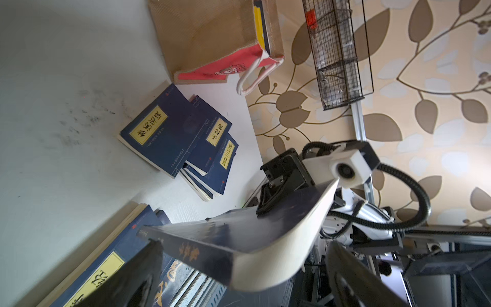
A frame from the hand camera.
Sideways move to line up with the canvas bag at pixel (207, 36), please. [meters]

0.082 m to the left to line up with the canvas bag at pixel (207, 36).

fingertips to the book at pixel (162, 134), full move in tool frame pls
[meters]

In the end effector's own frame, reaching the book at pixel (162, 134) takes a move of 0.177 m to the left, 0.046 m down and 0.284 m forward.

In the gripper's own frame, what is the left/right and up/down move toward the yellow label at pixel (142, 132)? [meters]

Aligning the claw with the yellow label at pixel (142, 132) in the gripper's own frame takes 0.202 m to the left and 0.031 m down.

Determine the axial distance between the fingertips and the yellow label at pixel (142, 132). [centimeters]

Around 25.6 cm forward.

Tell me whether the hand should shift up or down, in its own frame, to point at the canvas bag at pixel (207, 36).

In the gripper's own frame, pointing straight at the canvas bag at pixel (207, 36) requires the gripper to move up.

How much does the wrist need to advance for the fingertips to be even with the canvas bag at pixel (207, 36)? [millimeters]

The canvas bag at pixel (207, 36): 380 mm.

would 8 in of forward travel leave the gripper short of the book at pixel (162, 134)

yep

